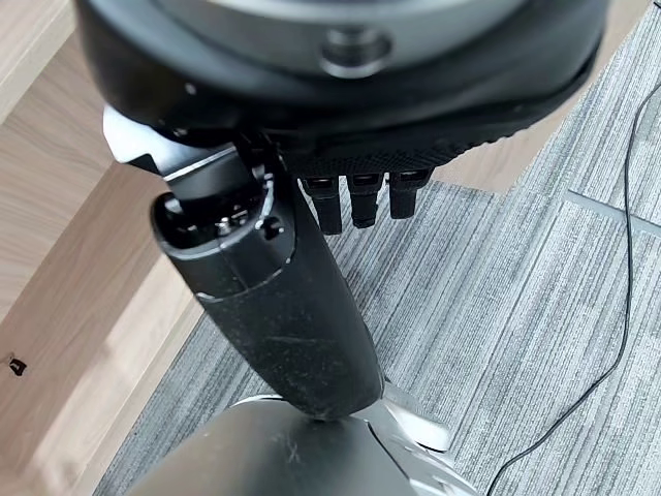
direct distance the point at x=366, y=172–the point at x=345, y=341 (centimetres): 5.6
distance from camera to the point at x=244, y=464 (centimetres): 10.3
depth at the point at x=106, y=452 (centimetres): 53.6
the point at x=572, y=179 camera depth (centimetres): 55.8
